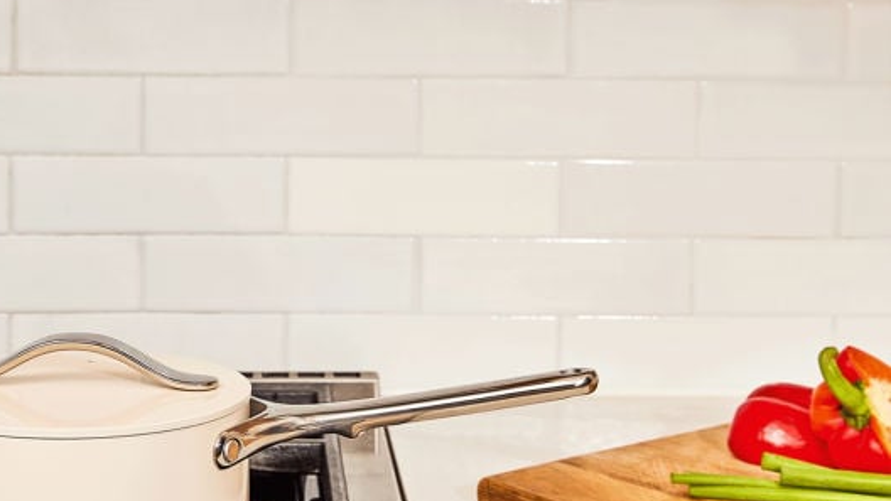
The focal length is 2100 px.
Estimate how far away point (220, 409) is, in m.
1.132
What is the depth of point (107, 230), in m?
1.664
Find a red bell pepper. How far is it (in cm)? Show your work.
Position in the image: (775, 425)
Edge pixels: (733, 420), (822, 442)
Size in the image = √((822 - 733)² + (442 - 420)²) = 92 px
True size ≈ 6.4 cm
Distance from the camera = focal length · true size / size in the image = 2100 · 6.4 / 92 = 146.1 cm
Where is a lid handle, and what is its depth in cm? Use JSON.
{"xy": [81, 346], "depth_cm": 117.5}
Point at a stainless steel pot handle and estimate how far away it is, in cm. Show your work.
Position in the image: (392, 412)
Edge pixels: (216, 442), (594, 378)
Size in the image = √((594 - 216)² + (442 - 378)²) = 383 px
True size ≈ 22.0 cm
Distance from the camera = focal length · true size / size in the image = 2100 · 22.0 / 383 = 120.6 cm
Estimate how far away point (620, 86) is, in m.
1.642
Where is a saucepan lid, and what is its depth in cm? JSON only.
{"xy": [75, 393], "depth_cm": 116.6}
